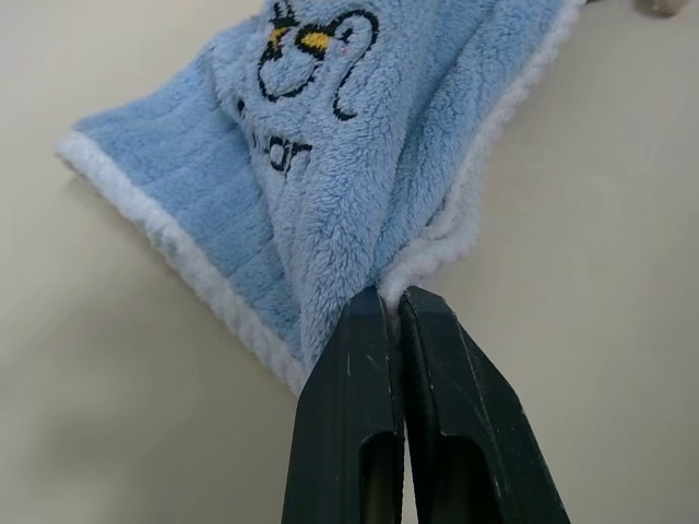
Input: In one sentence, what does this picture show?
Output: A black gripper is pinching the edge of a fluffy blue towel with white trim and a stitched cartoon design, over a plain cream-coloured surface.
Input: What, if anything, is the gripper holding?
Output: It is holding the edge of a soft blue cloth.
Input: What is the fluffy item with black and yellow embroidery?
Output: It is a blue towel or cloth.
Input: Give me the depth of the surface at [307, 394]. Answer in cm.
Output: 6.4 centimeters.
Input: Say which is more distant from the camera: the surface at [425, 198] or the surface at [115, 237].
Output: That's the surface at [115, 237].
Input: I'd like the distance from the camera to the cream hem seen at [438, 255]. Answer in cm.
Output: Looks like 10.4 centimeters.
